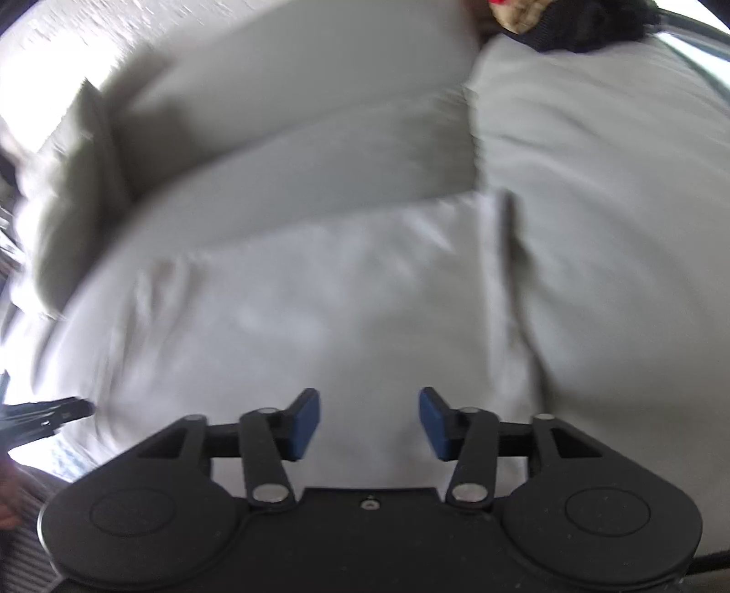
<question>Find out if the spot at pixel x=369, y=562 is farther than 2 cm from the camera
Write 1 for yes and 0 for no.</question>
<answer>1</answer>
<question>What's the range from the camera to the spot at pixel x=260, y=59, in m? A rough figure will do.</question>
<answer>0.46</answer>
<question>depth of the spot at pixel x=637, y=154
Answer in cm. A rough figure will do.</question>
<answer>16</answer>
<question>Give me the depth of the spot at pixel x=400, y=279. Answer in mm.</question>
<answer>241</answer>
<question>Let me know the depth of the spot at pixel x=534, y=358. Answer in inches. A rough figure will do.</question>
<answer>7</answer>
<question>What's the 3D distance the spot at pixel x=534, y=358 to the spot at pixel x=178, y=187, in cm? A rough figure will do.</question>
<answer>69</answer>
